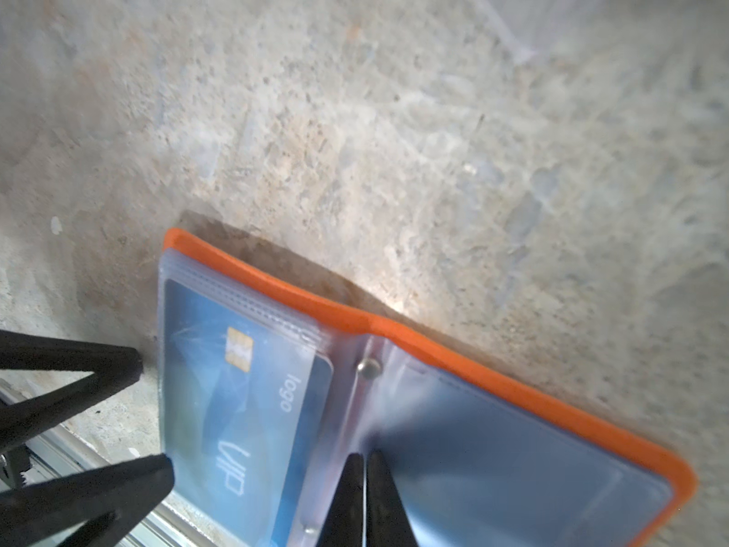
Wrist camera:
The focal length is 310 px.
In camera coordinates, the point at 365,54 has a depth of 7.0 cm.
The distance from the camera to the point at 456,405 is 7.7 cm.
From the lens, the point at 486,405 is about 7.5 cm away.
